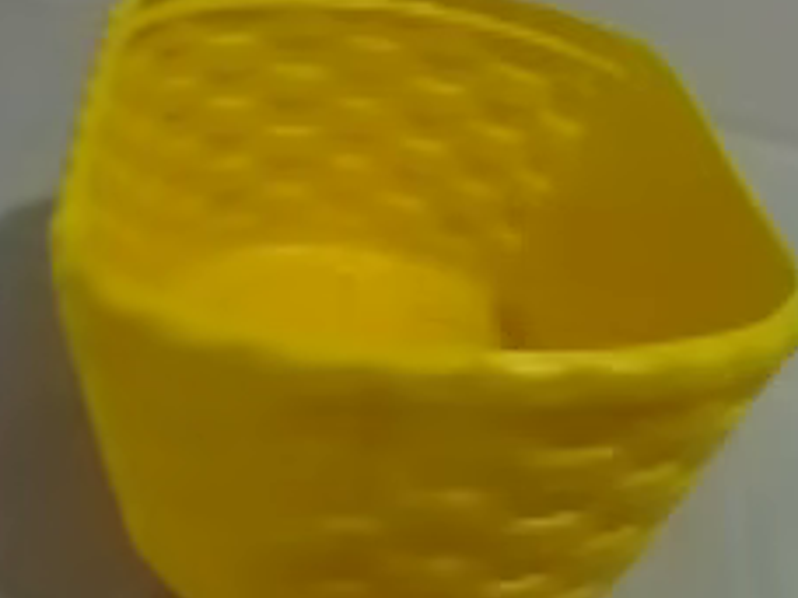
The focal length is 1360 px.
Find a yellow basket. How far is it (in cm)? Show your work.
Position in the image: (404, 473)
Edge pixels: (54, 236), (740, 407)
Size in the image = sqrt((740 - 54)^2 + (407 - 236)^2) = 707 px
Actual size: about 16.9 cm
Depth = focal length * actual size / size in the image = 1360 * 16.9 / 707 = 32.5 cm
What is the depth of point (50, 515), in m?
0.38
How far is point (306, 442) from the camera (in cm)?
29.6
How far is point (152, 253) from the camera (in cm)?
45.5
